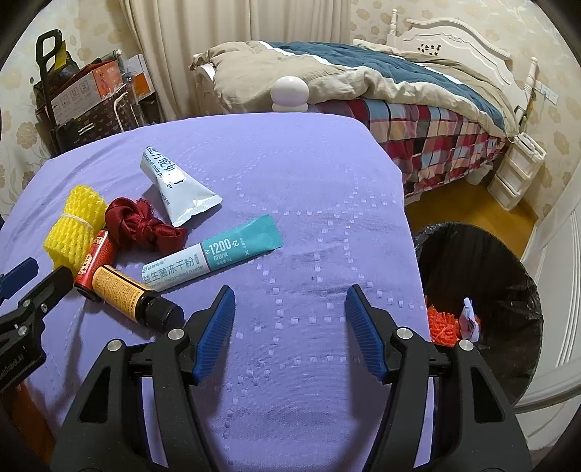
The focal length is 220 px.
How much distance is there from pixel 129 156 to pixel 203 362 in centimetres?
30.1

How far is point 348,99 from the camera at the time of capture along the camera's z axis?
37.1cm

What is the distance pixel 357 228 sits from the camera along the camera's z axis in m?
0.151

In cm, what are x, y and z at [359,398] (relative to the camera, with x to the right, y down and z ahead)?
(3.3, 8.0, 8.4)

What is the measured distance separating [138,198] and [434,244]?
0.353 metres

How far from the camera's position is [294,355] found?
10.0cm

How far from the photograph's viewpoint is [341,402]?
3.30 inches

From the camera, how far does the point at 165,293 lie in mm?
122

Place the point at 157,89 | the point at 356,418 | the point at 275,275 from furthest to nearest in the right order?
the point at 157,89 > the point at 275,275 > the point at 356,418

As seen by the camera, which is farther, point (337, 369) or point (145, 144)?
point (145, 144)

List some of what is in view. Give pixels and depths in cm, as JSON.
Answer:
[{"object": "ribbon", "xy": [140, 227], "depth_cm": 12.8}]

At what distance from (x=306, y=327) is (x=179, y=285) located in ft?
0.266

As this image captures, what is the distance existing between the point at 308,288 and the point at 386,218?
81mm

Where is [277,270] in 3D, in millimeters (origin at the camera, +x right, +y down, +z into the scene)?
(-8, 22, 132)

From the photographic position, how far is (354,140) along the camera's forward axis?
23.4 cm

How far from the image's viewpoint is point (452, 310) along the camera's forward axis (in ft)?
0.931

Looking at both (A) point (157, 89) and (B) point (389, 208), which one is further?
(A) point (157, 89)

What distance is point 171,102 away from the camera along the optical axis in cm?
142.9
